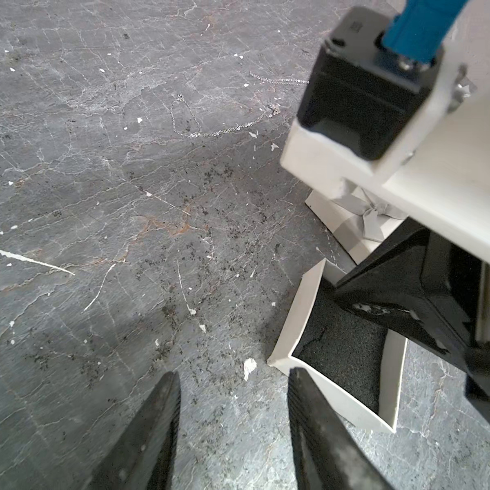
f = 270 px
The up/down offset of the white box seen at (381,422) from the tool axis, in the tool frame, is 3.2 inches down.
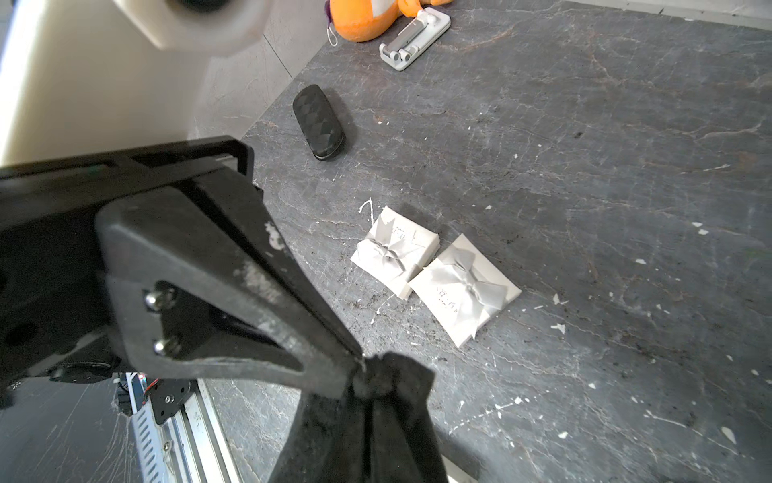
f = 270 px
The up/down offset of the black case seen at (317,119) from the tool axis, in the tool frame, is 2.3 inches up.
